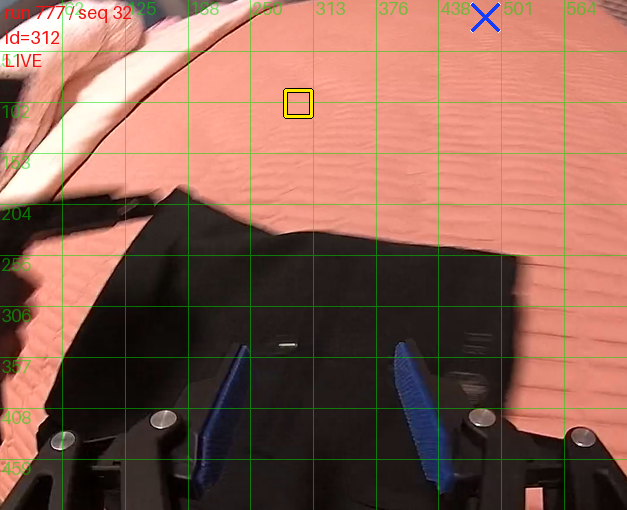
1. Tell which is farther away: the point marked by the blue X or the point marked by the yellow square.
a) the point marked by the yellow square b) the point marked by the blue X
b
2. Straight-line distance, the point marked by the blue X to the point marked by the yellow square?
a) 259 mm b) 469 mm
b
